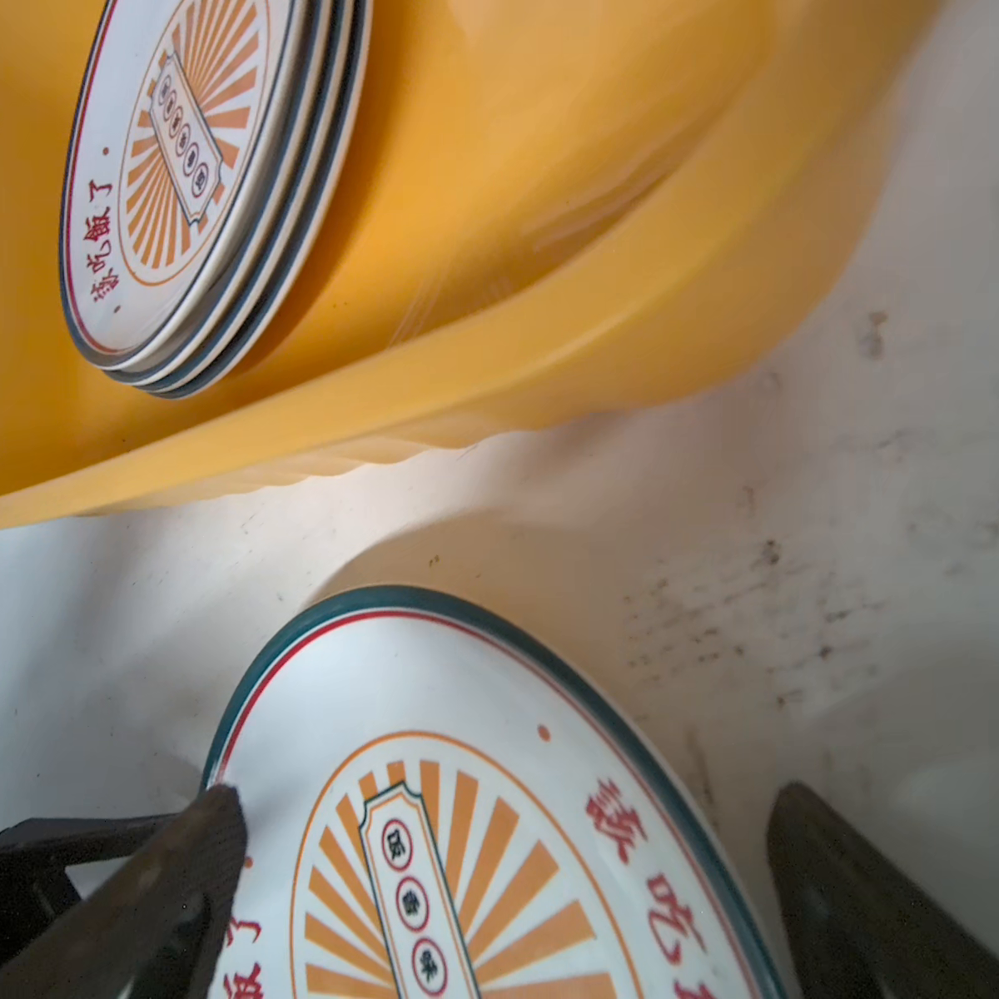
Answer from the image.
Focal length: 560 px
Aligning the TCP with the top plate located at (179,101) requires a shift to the left.
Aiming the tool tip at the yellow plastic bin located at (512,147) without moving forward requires 0.4 cm right and 9.7 cm up.
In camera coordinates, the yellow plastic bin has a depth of 14.7 cm.
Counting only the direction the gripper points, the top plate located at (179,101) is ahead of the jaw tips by 19.2 cm.
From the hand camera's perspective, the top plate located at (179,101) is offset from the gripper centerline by 11.5 cm up.
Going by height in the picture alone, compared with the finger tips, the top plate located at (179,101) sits higher.
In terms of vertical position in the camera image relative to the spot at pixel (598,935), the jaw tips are further up.
